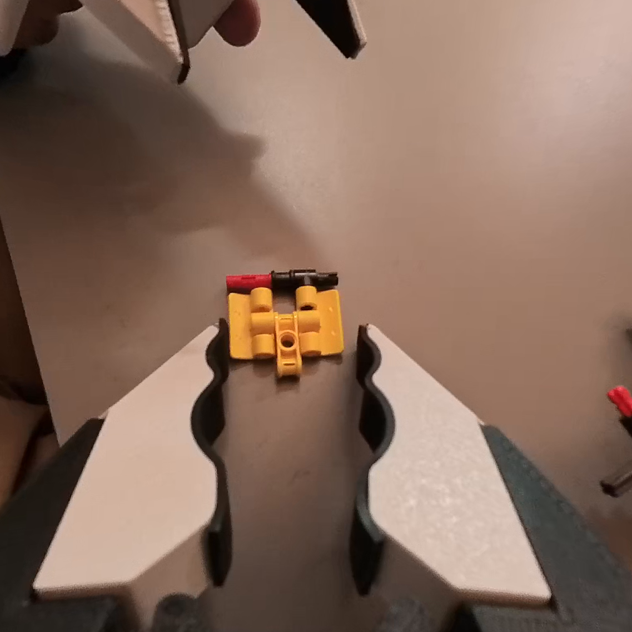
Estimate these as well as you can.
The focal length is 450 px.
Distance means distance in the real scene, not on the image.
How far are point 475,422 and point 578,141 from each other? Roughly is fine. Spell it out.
Seventeen centimetres.

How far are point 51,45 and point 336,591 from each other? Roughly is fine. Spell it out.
Twenty-four centimetres.

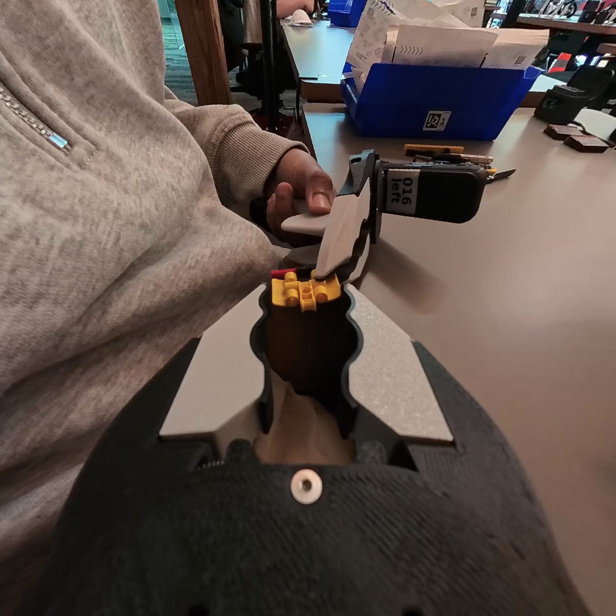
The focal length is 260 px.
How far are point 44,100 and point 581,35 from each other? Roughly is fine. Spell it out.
Two hundred eighty-nine centimetres.

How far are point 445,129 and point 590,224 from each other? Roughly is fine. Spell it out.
Twenty-nine centimetres.

